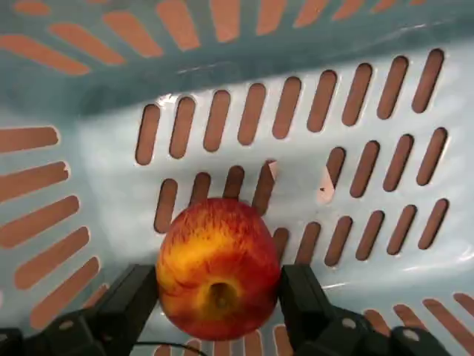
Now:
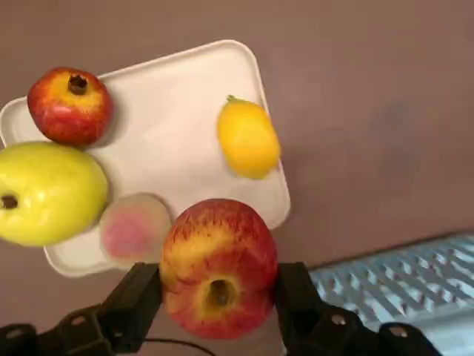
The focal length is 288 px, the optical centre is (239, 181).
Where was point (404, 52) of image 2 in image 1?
out of view
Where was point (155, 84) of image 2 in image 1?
out of view
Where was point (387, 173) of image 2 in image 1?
out of view
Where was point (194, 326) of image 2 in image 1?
moved
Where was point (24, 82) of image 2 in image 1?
out of view
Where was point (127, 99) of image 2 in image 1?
out of view
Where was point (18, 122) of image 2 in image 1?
out of view
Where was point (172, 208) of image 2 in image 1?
out of view
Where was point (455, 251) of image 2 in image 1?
out of view
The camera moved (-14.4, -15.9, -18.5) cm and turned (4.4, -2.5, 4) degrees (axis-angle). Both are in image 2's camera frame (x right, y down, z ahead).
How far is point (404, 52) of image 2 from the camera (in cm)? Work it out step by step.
In image 1: out of view, so can't triangulate
Estimated depth ≈ 32.5 cm
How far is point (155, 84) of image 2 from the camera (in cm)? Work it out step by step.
In image 1: out of view, so can't triangulate
Estimated depth ≈ 33.2 cm
